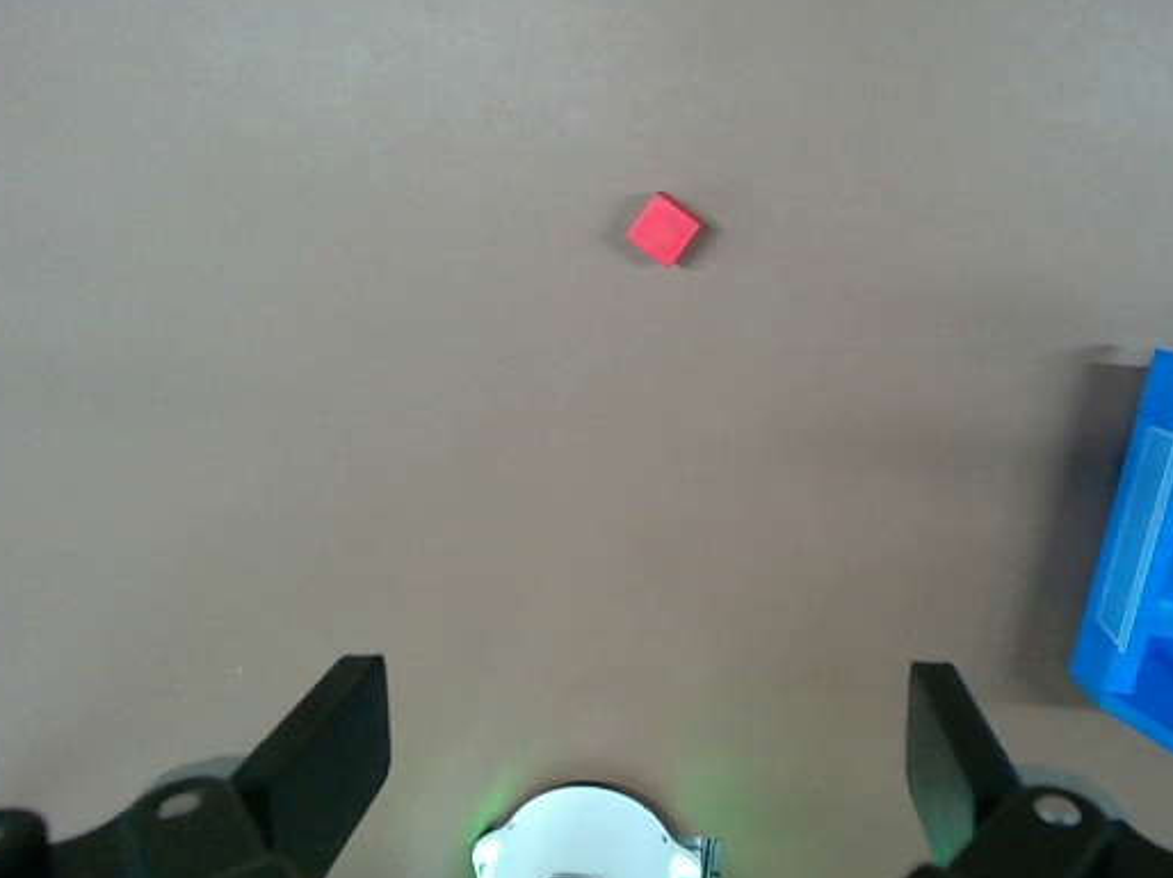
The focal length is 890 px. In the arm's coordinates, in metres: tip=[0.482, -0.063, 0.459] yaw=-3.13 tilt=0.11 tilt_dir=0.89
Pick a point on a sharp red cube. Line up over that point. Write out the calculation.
Sharp red cube: at (665, 226)
Where the gripper would land: (734, 364)
Error right in the picture ≈ -0.042 m
Error up in the picture ≈ 0.092 m
Picture right, in the arm's axes = (cos(yaw), sin(yaw)) = (cos(-3.13), sin(-3.13)) = (-1.000, -0.012)
Picture up, in the arm's axes = (-sin(yaw), cos(yaw)) = (0.012, -1.000)
Move = error right · picture right + error up · picture up = -0.042 · (-1.000, -0.012) + 0.092 · (0.012, -1.000) = (0.043, -0.091) m
New position = tip + move = (0.482, -0.063) + (0.043, -0.091) = (0.525, -0.154) m
Distance to move = √(0.043² + (-0.091)²) = 0.101 m
Lined up before the move (within 0.02 m)? 0.101 ≥ 0.02, so no
